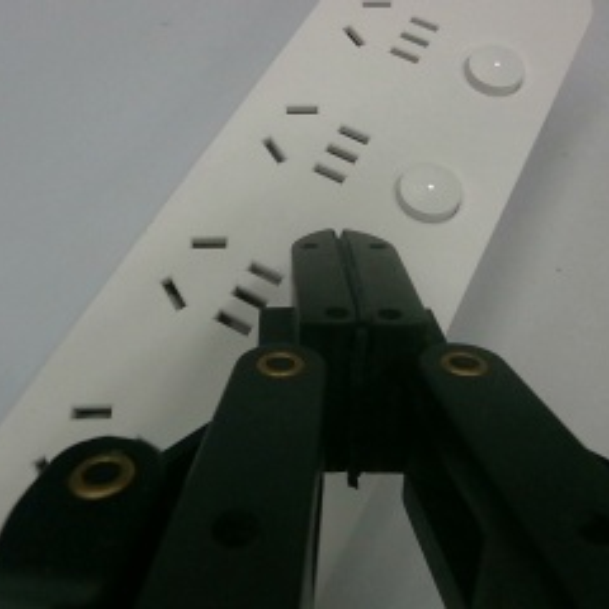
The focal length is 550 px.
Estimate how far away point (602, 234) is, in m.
0.16
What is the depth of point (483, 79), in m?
0.14
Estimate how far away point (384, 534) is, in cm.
12.7
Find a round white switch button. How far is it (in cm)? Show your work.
Pixel: (430, 194)
Endpoints: (397, 194), (460, 194)
Span in the image = 460 - 397 = 63 px
True span ~ 1.5 cm
Depth = focal length * true span / span in the image = 550 * 1.5 / 63 = 13.1 cm
